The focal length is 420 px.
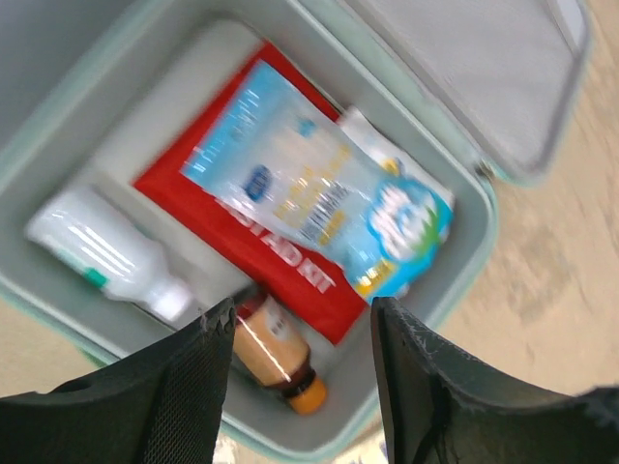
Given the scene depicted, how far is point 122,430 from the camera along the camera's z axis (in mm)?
66

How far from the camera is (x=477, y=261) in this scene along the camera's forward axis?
27.4 cm

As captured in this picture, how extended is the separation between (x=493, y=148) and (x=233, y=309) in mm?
200

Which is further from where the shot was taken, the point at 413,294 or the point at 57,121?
the point at 413,294

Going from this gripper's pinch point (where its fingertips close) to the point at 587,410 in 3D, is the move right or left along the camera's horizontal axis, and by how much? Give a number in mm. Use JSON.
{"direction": "right", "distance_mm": 26}

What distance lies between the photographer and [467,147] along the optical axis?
260 millimetres

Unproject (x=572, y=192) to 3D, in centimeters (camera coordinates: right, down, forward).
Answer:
(25.1, -3.7, 38.2)

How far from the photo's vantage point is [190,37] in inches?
11.32

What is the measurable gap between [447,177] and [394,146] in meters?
0.044

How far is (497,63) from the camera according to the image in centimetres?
27.9

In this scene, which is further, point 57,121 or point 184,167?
point 184,167

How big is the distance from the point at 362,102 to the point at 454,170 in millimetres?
79

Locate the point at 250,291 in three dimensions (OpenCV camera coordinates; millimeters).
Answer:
(-41, 42, 297)

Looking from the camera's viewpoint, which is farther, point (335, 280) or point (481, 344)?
point (481, 344)

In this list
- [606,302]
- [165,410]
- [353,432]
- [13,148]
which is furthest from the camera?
[606,302]

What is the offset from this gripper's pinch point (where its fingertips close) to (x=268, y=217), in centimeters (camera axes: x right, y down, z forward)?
(-2.8, -3.6, 13.4)

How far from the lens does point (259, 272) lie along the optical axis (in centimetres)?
30.2

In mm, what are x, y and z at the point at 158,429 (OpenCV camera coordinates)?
(-29, 37, 79)

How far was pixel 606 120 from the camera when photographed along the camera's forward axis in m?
0.382

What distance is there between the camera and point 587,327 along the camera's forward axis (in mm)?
403

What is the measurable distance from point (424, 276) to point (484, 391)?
234 millimetres

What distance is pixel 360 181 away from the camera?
0.912ft

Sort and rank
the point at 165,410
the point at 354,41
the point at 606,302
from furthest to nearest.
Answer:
the point at 606,302 → the point at 354,41 → the point at 165,410

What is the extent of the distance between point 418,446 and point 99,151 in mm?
273

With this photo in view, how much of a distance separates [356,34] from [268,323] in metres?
0.187

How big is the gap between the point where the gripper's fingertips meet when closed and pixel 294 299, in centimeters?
16.3

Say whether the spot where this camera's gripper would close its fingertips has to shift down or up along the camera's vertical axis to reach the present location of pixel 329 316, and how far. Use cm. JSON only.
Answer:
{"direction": "down", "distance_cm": 3.8}
